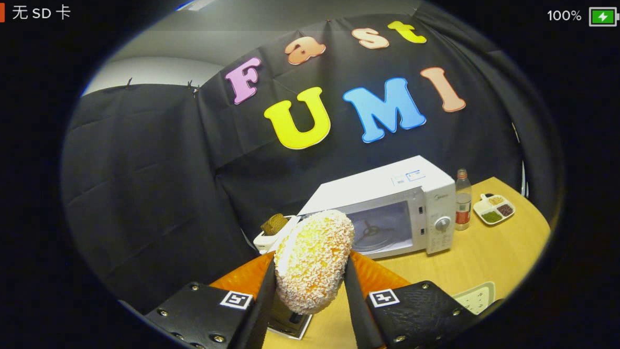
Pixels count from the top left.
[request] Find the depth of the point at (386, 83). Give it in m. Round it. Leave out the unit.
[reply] 0.64
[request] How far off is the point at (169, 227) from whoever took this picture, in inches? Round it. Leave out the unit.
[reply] 30
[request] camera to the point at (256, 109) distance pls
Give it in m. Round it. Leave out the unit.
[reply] 0.86
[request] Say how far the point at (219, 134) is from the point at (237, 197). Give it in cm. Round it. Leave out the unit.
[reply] 47
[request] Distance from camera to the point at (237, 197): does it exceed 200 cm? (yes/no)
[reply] no
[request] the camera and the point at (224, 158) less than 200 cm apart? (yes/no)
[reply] yes
